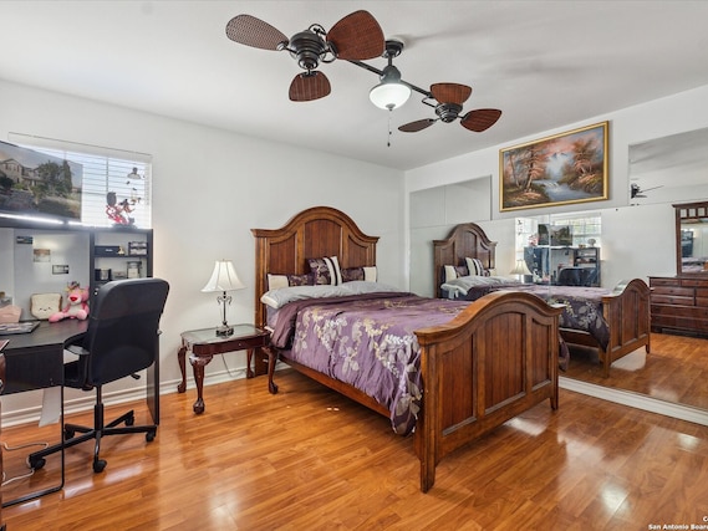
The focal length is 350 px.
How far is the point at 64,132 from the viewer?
113 inches

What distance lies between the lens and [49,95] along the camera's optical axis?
9.25 ft

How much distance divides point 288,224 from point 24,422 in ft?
8.99

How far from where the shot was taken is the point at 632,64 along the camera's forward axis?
2370 mm

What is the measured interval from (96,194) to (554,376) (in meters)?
4.10

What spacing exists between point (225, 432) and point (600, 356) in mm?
3203

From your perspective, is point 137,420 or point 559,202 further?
point 559,202

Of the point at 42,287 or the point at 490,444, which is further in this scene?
the point at 42,287

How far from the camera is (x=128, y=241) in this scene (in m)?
3.11

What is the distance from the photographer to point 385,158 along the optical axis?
15.0 ft

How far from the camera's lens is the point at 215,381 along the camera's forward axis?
3.56 meters

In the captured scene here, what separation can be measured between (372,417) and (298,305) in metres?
1.19

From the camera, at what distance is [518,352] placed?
2436mm

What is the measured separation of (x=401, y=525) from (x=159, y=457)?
1550 mm

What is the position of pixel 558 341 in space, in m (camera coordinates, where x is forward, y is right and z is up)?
(2.79, 1.63, -0.61)

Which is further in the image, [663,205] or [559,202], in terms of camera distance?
[559,202]

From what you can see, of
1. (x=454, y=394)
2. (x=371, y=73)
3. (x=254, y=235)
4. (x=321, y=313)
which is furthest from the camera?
(x=254, y=235)

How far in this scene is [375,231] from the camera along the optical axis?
4.88 metres

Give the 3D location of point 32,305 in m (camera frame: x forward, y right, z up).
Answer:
(2.68, -2.42, -0.30)

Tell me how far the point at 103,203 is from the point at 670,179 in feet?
15.6

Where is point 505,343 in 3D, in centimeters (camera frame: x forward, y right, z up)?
(232, 101, -52)

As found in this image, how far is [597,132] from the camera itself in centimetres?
319

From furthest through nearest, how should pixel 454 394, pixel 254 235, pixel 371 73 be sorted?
pixel 254 235
pixel 371 73
pixel 454 394
